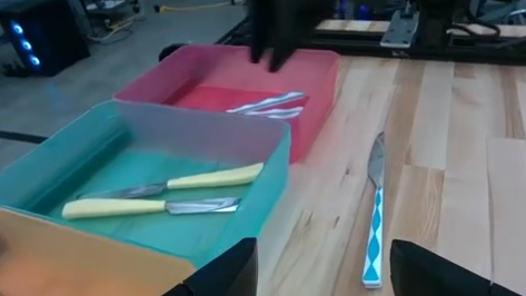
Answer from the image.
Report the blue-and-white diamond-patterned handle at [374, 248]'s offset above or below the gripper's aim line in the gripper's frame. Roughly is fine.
10 cm down
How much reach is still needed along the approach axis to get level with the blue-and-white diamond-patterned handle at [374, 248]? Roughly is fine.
around 18 cm
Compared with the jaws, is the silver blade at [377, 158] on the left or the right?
right
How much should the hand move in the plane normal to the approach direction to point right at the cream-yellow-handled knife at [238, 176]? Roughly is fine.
7 cm left, 6 cm down
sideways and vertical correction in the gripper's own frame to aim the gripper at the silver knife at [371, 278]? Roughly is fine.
5 cm right, 11 cm down
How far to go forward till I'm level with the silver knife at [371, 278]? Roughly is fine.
around 15 cm
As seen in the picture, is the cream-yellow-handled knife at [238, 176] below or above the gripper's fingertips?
above
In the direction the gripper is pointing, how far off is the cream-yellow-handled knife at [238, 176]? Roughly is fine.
around 27 cm
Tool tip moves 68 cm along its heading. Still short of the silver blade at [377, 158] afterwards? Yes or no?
no
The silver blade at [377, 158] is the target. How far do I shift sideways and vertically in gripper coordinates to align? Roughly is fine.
9 cm right, 5 cm down
